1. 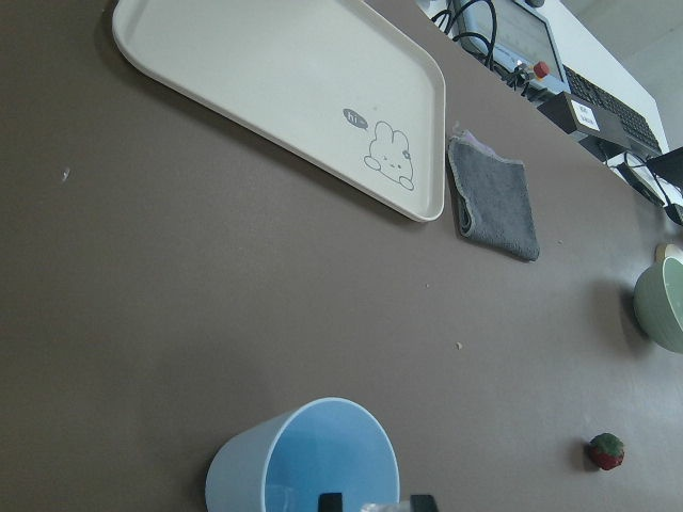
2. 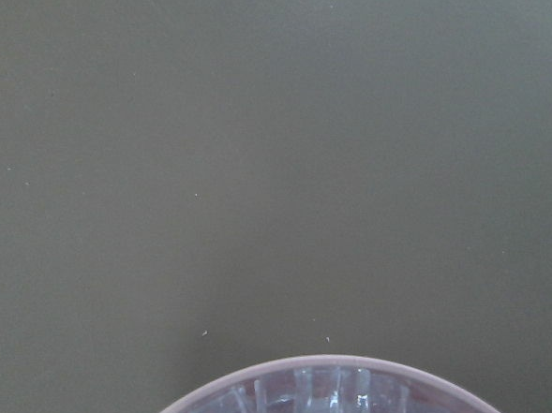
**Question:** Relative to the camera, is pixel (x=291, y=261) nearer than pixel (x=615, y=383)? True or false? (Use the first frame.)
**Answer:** true

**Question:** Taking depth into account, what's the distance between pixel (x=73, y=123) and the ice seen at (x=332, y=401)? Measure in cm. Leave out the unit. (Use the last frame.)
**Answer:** 21.6

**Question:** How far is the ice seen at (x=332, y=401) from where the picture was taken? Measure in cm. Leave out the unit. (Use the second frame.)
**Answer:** 16.0

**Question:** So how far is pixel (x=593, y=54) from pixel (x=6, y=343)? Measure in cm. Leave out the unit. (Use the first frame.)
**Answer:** 143.5

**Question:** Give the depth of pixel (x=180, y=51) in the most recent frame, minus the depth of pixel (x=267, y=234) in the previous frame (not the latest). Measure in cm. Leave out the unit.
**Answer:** -7.4

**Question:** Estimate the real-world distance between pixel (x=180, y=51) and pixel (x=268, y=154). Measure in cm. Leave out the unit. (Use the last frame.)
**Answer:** 8.7

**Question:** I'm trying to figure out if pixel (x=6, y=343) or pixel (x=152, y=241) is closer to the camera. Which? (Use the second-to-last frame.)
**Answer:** pixel (x=6, y=343)

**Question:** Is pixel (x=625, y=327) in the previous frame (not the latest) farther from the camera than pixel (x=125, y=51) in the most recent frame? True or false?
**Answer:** true

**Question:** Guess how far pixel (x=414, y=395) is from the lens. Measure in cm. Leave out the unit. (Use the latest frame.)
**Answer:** 15.4

